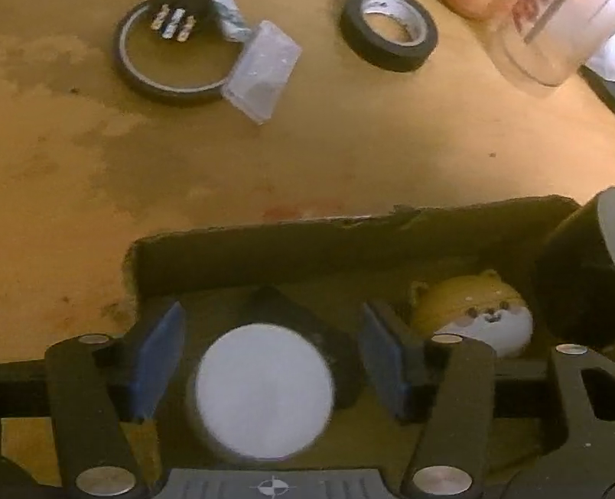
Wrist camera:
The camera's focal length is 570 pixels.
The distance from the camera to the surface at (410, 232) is 26.7 cm.
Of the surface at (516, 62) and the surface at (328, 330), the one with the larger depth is the surface at (516, 62).
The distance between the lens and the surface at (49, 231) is 26.9 cm.
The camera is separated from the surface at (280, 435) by 20.2 cm.
